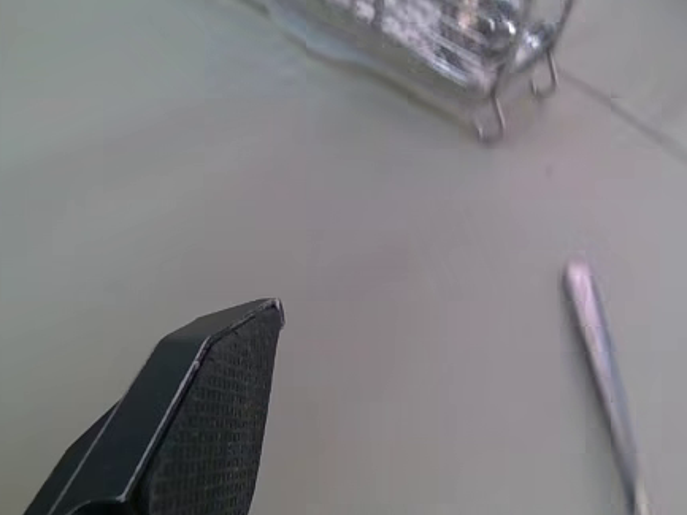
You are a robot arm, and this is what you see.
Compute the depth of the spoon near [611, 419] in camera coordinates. 0.198 m
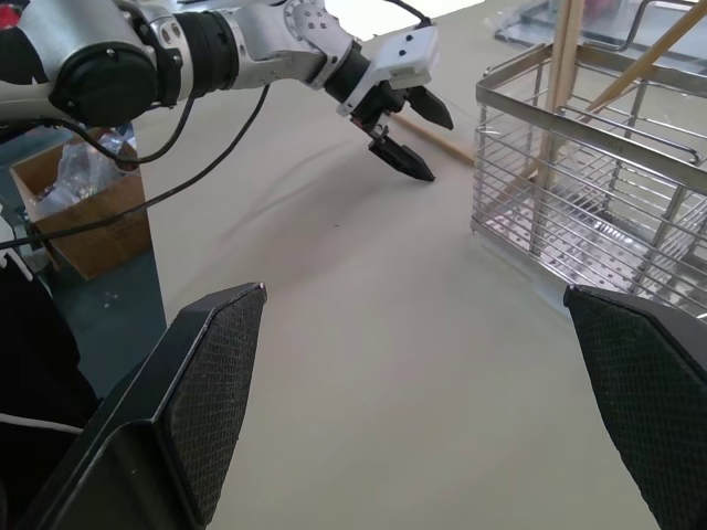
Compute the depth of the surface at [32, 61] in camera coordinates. 0.255 m
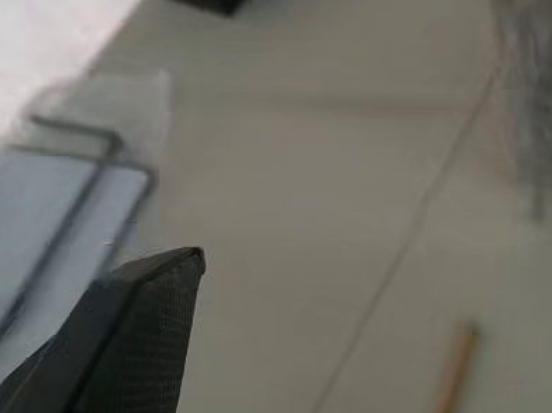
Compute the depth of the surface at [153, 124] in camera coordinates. 0.474 m
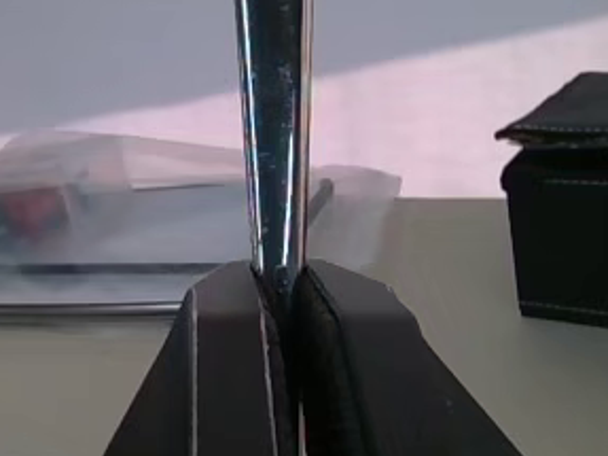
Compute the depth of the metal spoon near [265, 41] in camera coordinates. 0.096 m
